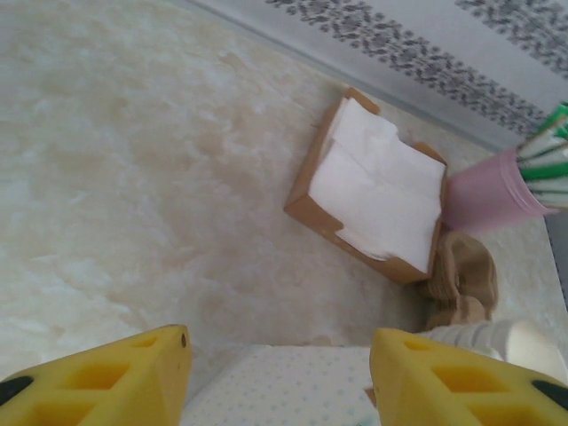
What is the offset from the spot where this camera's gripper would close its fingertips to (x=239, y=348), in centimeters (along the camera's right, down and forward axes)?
(-4.2, 10.6, 27.5)

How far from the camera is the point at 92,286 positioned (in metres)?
0.325

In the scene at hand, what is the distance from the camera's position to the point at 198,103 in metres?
0.442

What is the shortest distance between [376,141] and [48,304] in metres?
0.443

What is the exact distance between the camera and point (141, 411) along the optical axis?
0.210 ft

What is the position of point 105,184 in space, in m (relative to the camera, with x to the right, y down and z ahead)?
(-0.179, -0.033, 0.359)

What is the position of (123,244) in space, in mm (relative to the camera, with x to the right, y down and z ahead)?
(-155, 29, 349)

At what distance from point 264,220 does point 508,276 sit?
1.615 feet

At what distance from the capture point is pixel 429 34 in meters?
0.544

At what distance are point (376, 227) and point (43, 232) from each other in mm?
372

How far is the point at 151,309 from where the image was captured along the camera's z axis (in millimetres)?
342

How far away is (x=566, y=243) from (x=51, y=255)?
3.165 ft

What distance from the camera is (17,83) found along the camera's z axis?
0.350 m

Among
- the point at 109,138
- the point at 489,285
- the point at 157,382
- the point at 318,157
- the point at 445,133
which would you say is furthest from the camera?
the point at 445,133

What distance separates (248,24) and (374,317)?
46.8 centimetres

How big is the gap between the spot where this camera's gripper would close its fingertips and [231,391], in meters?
0.219

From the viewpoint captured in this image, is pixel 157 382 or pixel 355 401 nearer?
pixel 157 382

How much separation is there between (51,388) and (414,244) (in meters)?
0.469

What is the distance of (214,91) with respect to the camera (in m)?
0.459

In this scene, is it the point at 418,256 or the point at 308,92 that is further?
the point at 308,92

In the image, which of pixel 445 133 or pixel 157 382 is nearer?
pixel 157 382

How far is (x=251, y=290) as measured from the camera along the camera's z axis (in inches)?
15.57

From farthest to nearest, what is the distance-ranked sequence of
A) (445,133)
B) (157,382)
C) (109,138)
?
(445,133), (109,138), (157,382)

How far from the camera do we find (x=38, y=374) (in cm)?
6.5

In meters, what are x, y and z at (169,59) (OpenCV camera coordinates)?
(-0.139, -0.200, 0.443)

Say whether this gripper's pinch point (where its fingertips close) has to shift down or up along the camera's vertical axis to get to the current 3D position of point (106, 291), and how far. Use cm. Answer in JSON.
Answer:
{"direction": "down", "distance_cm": 3.7}

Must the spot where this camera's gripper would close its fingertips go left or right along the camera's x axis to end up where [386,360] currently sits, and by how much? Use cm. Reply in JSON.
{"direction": "right", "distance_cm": 2.5}
